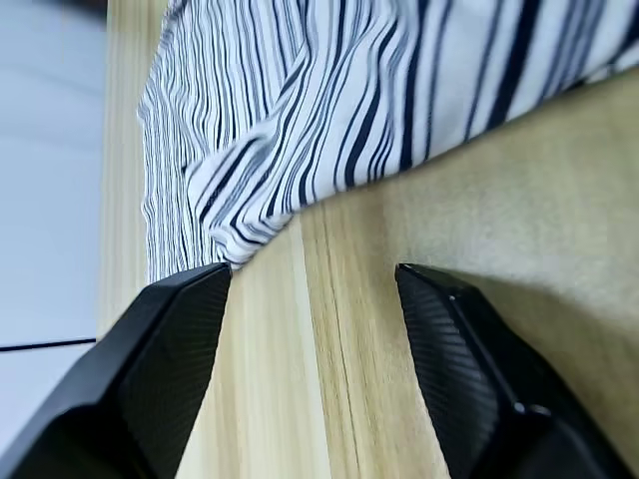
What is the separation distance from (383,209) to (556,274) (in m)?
0.054

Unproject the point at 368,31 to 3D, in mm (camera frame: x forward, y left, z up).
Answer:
(104, -16, 77)

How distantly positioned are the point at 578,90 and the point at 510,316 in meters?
0.056

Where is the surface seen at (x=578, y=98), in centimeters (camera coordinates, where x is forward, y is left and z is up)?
(7.0, -6.0, 3.7)

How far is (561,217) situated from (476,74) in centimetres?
4.3

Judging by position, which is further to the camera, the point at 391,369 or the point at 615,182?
the point at 391,369

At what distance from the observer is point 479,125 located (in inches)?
3.29

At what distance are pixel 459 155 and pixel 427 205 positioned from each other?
0.017 metres

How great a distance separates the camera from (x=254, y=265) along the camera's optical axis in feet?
0.571

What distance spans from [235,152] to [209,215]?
0.160 feet

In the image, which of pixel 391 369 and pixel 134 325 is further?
pixel 391 369

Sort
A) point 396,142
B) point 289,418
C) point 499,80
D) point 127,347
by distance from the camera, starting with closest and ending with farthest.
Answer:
point 127,347, point 499,80, point 396,142, point 289,418

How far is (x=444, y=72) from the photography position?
85 millimetres

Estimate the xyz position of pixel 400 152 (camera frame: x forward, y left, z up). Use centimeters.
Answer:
(9.9, -2.6, 3.4)

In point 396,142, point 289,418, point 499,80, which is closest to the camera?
point 499,80

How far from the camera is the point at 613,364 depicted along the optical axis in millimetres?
64

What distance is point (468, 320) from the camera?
0.202 ft

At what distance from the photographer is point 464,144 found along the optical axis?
88 millimetres

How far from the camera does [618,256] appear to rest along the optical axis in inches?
2.53

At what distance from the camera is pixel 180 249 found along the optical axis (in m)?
0.265

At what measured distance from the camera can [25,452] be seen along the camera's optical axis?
4.1 centimetres

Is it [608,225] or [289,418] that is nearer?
[608,225]

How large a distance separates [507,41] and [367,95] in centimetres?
4.2
